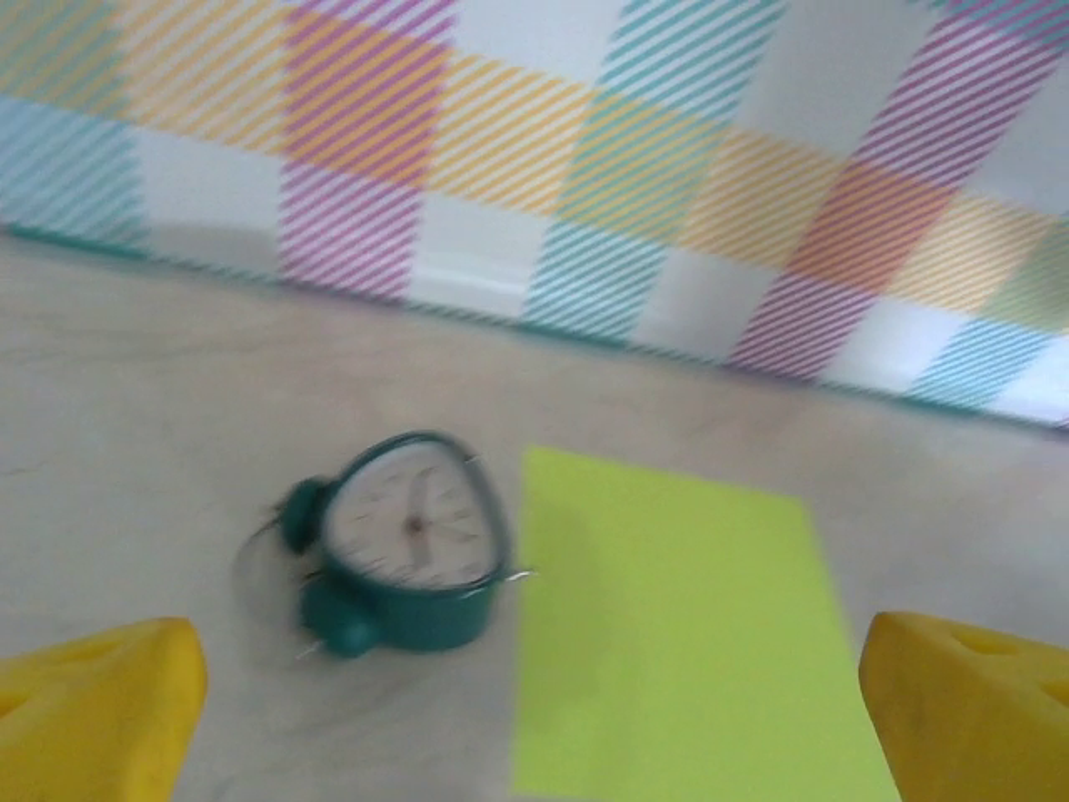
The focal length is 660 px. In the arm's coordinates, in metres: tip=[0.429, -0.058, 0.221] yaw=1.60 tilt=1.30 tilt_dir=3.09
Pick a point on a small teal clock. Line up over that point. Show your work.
Small teal clock: pixel (403, 560)
Spot straight below the gripper: below the picture
Offset right in the picture ≈ -0.010 m
Offset up in the picture ≈ 0.111 m
Picture right, in the arm's axes = (cos(yaw), sin(yaw)) = (cos(1.60), sin(1.60)) = (-0.029, 1.000)
Picture up, in the arm's axes = (-sin(yaw), cos(yaw)) = (-1.000, -0.029)
Move = offset right × picture right + offset up × picture up = -0.010 × (-0.029, 1.000) + 0.111 × (-1.000, -0.029) = (-0.111, -0.013) m
Goal = tip + move = (0.429, -0.058) + (-0.111, -0.013) = (0.318, -0.071) m
Length of the move = √((-0.111)² + (-0.013)²) = 0.112 m
Already lined up (within 0.02 m)? 0.112 ≥ 0.02, so no
